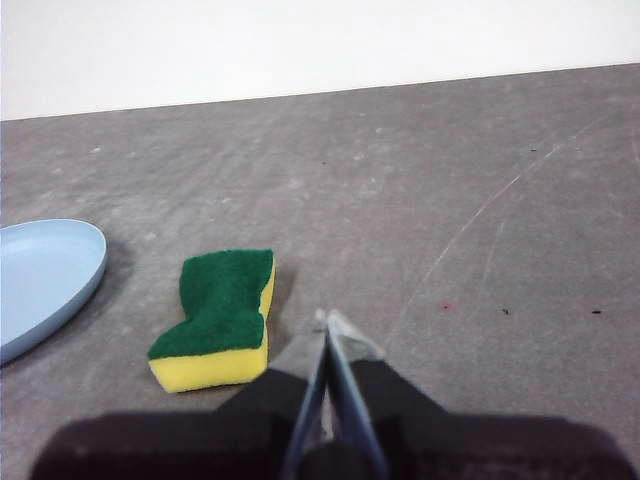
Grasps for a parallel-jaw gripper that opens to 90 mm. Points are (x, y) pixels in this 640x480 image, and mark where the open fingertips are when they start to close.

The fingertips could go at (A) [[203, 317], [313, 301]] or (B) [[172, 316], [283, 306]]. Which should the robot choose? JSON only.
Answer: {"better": "B", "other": "finger_hits_object"}

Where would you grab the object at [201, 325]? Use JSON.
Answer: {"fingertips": [[162, 330], [290, 312]]}

